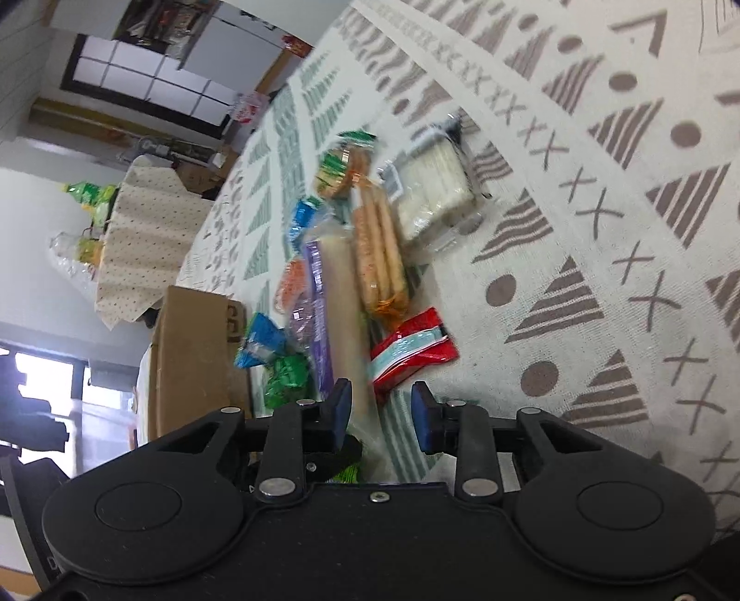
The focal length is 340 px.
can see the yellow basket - no
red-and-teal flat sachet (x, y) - column 413, row 348
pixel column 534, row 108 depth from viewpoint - 15cm
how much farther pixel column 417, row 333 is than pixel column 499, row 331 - 3cm
